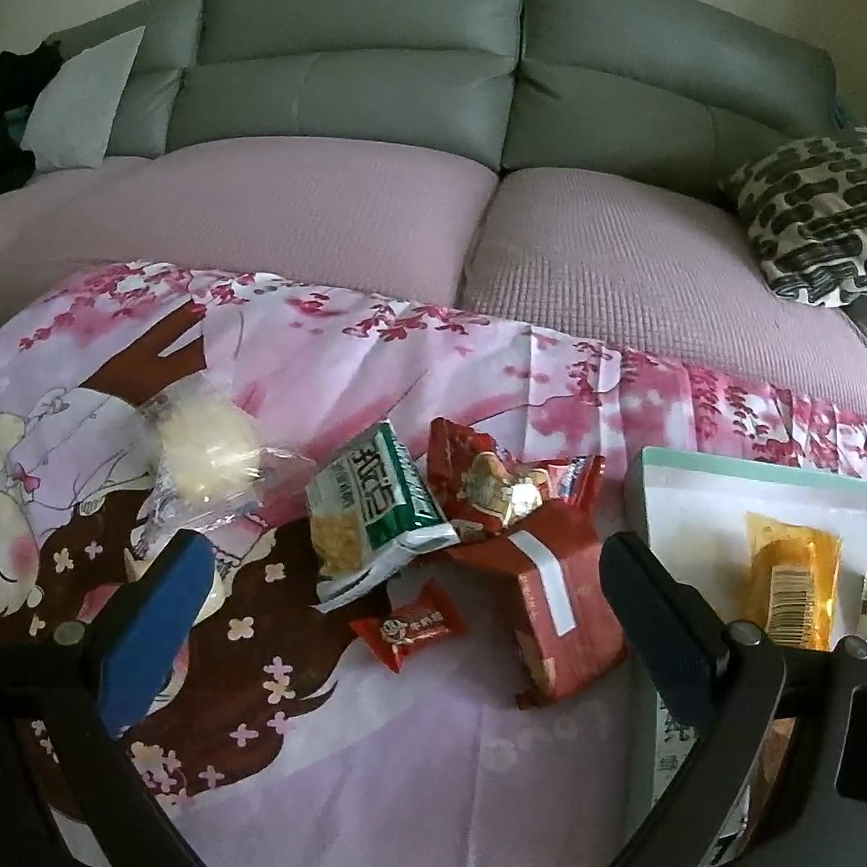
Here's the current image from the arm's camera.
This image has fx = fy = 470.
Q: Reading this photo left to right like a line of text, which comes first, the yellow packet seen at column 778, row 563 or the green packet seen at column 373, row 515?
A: the green packet
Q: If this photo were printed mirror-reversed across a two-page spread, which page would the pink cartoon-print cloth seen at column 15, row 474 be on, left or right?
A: right
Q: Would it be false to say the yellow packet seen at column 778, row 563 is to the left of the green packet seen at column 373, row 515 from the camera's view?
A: yes
